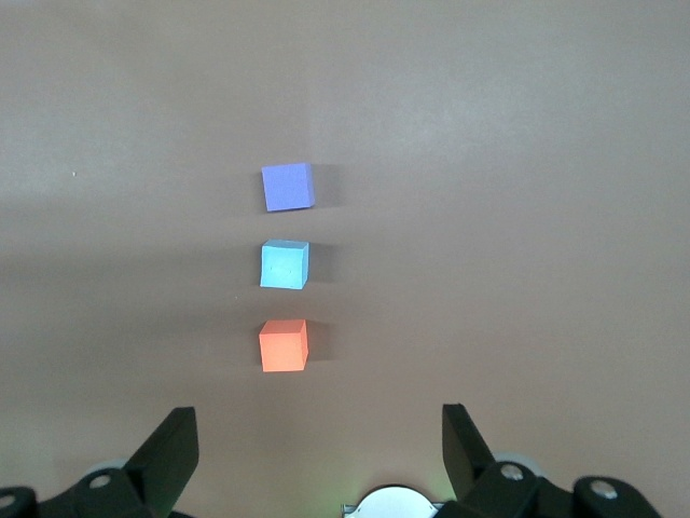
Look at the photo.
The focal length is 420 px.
How much more distant than the point at x=119, y=27 is the point at x=416, y=448?
Answer:
Approx. 11.8 cm.
What's the distance to the point at x=662, y=32 from the camera position?
Answer:
Approx. 55.8 cm.
Work out how far the point at x=311, y=316 is from the camera's viewpoint.
Answer:
Approx. 66.9 cm.
What depth does the camera see the point at x=599, y=359 at?
Answer:
Approx. 65.9 cm.
Judge whether the point at x=602, y=337 lies more than 31 cm away from the camera.
Answer:
Yep.
how far the point at x=436, y=397 from the point at x=119, y=27
Answer:
Approx. 73.9 cm.
How far apart, point to point, are the point at x=602, y=337 and the point at x=599, y=359?
Answer:
Approx. 3.8 cm.
